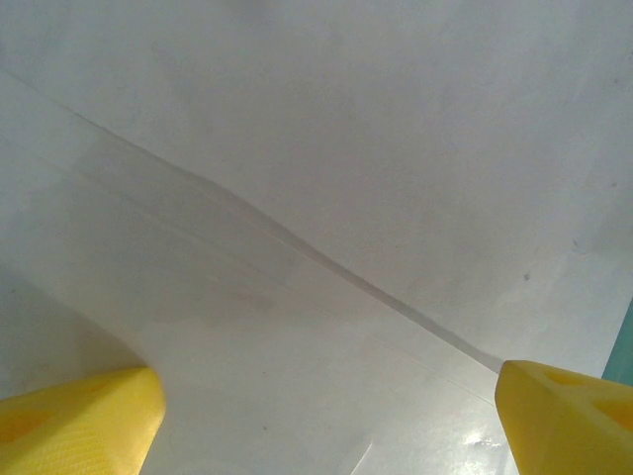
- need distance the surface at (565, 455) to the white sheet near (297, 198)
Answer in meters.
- The Euclidean distance from the surface at (565, 455) to the white sheet near (297, 198) measures 0.07 meters.
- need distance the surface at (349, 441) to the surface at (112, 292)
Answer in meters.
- The Euclidean distance from the surface at (349, 441) to the surface at (112, 292) measures 0.08 meters.
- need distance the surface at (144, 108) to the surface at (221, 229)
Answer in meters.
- The Euclidean distance from the surface at (144, 108) to the surface at (221, 229) measures 0.03 meters.
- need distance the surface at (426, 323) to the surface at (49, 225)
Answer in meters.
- The Euclidean distance from the surface at (426, 323) to the surface at (49, 225) measures 0.09 meters.
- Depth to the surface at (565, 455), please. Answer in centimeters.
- From the lens, the surface at (565, 455) is about 7 centimeters away.
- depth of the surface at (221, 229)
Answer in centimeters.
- The estimated depth of the surface at (221, 229) from the camera is 8 centimeters.
